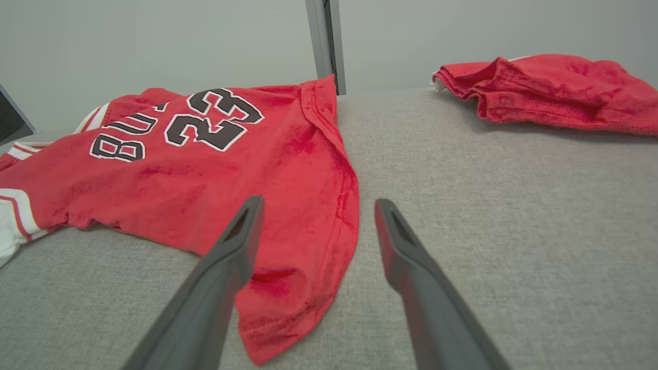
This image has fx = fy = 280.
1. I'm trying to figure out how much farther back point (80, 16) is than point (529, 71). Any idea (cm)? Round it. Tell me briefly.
Measured from the camera, point (80, 16) sits behind point (529, 71) by 41 cm.
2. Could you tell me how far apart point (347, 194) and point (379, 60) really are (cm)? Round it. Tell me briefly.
Between point (347, 194) and point (379, 60), the distance is 53 cm.
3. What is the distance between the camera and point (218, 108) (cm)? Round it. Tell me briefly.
From the lens, point (218, 108) is about 29 cm away.
